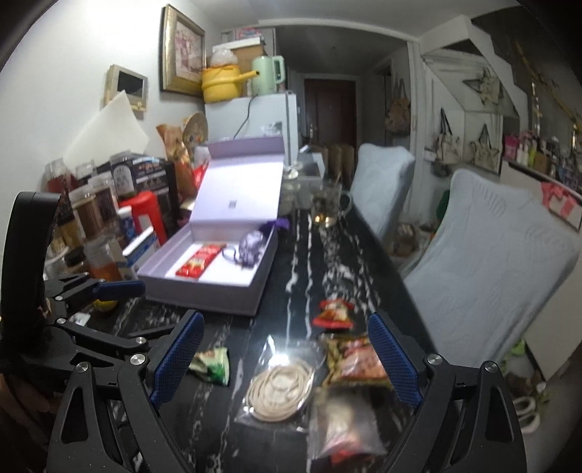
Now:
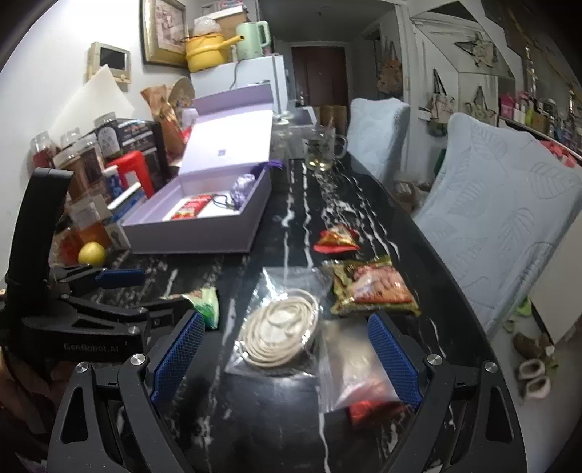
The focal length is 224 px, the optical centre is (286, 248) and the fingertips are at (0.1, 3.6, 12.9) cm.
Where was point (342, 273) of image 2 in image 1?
[334, 348]
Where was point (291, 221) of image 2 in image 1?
[294, 286]
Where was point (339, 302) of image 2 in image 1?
[330, 376]
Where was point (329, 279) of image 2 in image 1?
[324, 353]
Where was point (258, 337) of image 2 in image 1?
[262, 396]
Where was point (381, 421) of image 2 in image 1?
[355, 465]
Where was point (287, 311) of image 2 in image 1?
[287, 377]
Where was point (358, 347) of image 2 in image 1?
[340, 413]
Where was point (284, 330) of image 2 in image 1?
[284, 394]
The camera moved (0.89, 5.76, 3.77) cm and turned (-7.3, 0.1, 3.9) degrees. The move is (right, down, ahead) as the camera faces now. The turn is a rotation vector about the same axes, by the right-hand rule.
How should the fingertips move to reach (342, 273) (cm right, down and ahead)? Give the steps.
Same point in image 1: (334, 348)
Lens distortion: too large to triangulate
Depth: about 21.4 cm
Right of the camera: about 5.5 cm
Down from the camera: about 2.5 cm
Offset = (right, down, depth) - fingertips = (5.5, 2.5, 21.4) - (0.1, 3.6, 12.9) = (5.4, -1.1, 8.5) cm
Would the fingertips close on that exact spot? no
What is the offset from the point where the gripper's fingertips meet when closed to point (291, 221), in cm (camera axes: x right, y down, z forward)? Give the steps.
Same point in image 1: (294, 286)
Lens distortion: small
With the camera's turn undone = (294, 286) rotated by (7.3, -0.1, -3.9) degrees = (295, 257)
Disparity in y = 257 - 221 = 36 px
Pixels from centre = 257 - 248 = 9 px
Depth = (focal length * move down - pixels from centre * move ahead) / disparity = (224 * 5.76 - 9 * 3.77) / 36 = (1290.24 - 33.93) / 36 = 1256.31 / 36 = 34.9 cm
Right of the camera = (x - centre x) * depth / focal length = (291 - 286) * 34.9 / 224 = 0.8 cm
Down from the camera = (y - centre y) * depth / focal length = (221 - 248) * 34.9 / 224 = -4.2 cm
Offset = (right, down, depth) - fingertips = (0.8, -4.2, 34.9) - (0.1, 3.6, 12.9) = (0.7, -7.8, 22.0) cm
Would the fingertips close on that exact spot? no
